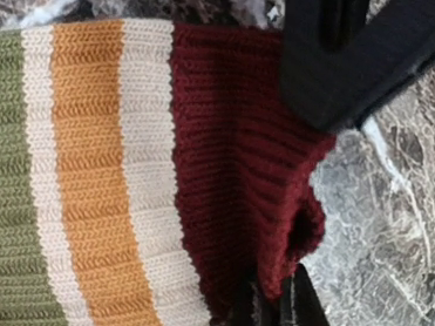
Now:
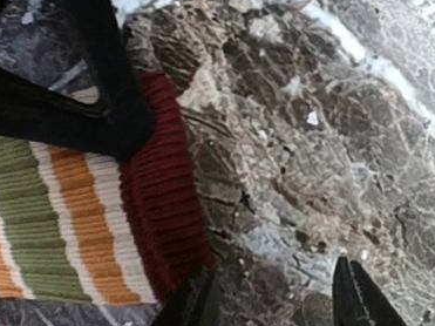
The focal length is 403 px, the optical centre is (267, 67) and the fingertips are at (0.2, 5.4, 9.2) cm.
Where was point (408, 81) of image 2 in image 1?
[382, 136]
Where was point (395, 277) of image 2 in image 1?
out of view
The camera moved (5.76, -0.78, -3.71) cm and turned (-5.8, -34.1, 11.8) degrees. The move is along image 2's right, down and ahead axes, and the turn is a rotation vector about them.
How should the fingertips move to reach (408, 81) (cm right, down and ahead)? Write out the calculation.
Match in image 1: (382, 136)
Lens distortion: small
Corrected for the turn = (382, 136) rotated by (5.8, 34.1, -11.8) degrees = (758, 47)
Parallax in x = 758 − 408 = 350 px
Pixels from centre = 758 − 267 = 491 px
Depth = (focal length × move right − pixels from centre × move ahead) ÷ parallax = (403 × 5.76 − 491 × (-3.71)) ÷ 350 = (2321.28 − (-1821.61)) ÷ 350 = 4142.89 ÷ 350 = 11.8 cm
Right of the camera ≈ 4.3 cm
Down from the camera ≈ 0.4 cm
From the fingertips = (right, down, depth) − fingertips = (4.3, 0.4, 11.8) − (0.2, 5.4, 9.2) = (4.1, -5.0, 2.6) cm
Between the fingers? no
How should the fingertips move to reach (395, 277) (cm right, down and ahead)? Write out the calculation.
Match in image 1: out of view, so can't triangulate
Estimated depth ≈ 11.4 cm
Right of the camera ≈ 4.2 cm
Down from the camera ≈ 6.8 cm
From the fingertips = (right, down, depth) − fingertips = (4.2, 6.8, 11.4) − (0.2, 5.4, 9.2) = (4.0, 1.4, 2.2) cm
Between the fingers? no
